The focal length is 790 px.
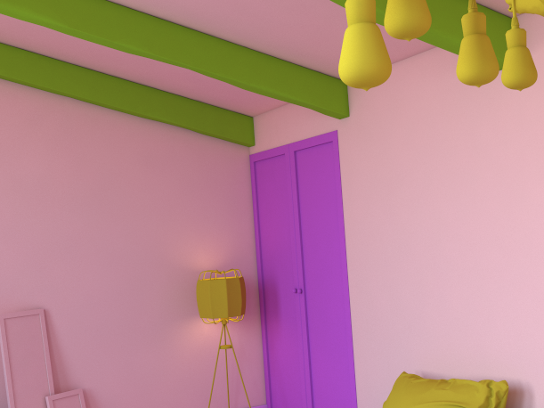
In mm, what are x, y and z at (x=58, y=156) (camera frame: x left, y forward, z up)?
(1881, 7021, 419)

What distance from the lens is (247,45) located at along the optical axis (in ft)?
19.0

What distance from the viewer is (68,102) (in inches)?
279

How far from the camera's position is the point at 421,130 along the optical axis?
5.38m

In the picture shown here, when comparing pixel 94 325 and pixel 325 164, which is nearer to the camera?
pixel 325 164

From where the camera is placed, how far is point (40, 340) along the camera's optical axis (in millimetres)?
6773

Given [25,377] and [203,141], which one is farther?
[203,141]

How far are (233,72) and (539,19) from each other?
7.37ft

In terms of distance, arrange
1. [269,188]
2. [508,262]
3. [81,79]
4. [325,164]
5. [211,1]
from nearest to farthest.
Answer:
1. [508,262]
2. [211,1]
3. [325,164]
4. [81,79]
5. [269,188]

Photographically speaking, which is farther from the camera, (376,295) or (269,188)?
(269,188)

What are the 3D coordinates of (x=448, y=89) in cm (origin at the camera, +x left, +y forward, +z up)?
(-115, 512, 75)

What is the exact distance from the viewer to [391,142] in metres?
5.71

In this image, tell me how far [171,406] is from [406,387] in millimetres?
2991

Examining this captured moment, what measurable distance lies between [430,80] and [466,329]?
166 cm

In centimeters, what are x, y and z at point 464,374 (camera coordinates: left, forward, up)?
(-125, 510, -111)

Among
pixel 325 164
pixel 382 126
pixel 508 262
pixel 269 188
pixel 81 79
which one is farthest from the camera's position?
pixel 269 188

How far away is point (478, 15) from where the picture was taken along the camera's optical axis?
1.87 meters

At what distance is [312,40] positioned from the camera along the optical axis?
547 centimetres

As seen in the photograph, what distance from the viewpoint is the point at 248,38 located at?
565cm

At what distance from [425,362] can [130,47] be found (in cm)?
297

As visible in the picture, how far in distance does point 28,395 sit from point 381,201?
10.9 feet

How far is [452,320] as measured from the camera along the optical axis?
5176mm

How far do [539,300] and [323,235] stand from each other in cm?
246
